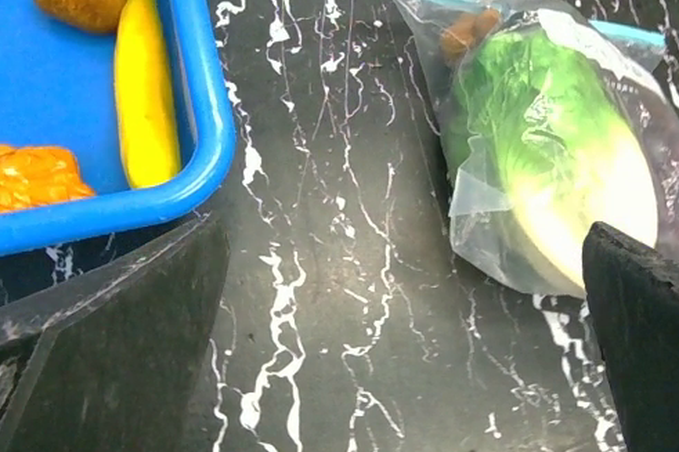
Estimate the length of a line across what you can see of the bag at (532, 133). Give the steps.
Physical size ≈ 15.9 cm
Endpoints: (446, 157), (663, 97)
Size in the image = √((663 − 446)² + (157 − 97)²) = 225 px
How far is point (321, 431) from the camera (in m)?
0.377
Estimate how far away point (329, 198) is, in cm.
42.9
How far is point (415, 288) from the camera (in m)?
0.421
